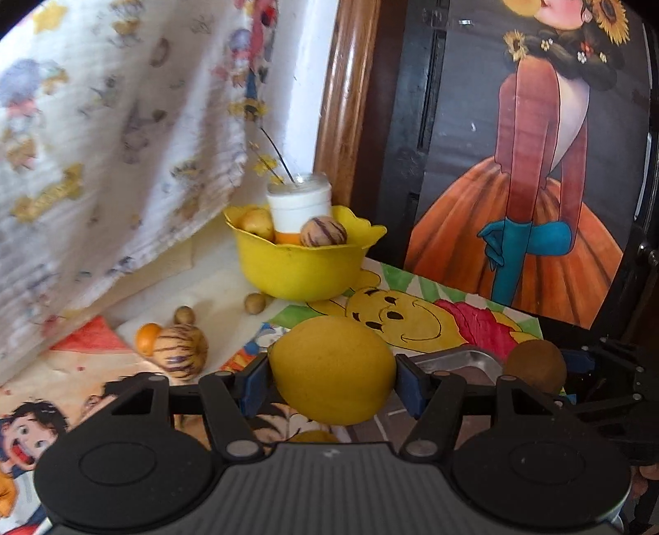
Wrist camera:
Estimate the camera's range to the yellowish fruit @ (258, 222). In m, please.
Approximately 0.392 meters.
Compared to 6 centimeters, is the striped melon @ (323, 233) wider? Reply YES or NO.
NO.
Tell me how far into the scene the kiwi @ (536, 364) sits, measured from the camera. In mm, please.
Approximately 184 millimeters.
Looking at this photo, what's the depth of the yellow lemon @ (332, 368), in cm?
Approximately 12.7 centimeters.
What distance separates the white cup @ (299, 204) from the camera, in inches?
Approximately 13.8 inches.
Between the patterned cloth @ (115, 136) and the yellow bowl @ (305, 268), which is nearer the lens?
The patterned cloth.
